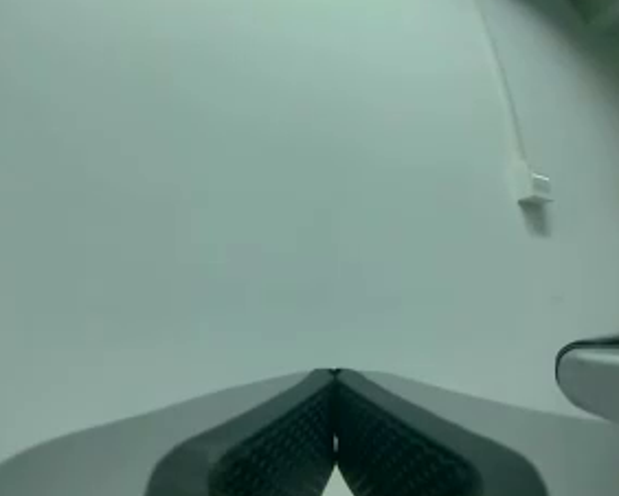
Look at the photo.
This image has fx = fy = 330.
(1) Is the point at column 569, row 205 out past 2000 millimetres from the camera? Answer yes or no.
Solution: No.
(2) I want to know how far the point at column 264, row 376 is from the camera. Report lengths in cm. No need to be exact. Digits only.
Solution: 44
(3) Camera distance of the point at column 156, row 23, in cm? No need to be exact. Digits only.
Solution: 47
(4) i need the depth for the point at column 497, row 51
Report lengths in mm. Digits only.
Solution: 755
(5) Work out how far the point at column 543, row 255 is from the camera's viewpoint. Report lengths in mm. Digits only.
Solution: 656
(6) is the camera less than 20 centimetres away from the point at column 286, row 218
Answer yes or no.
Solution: No.
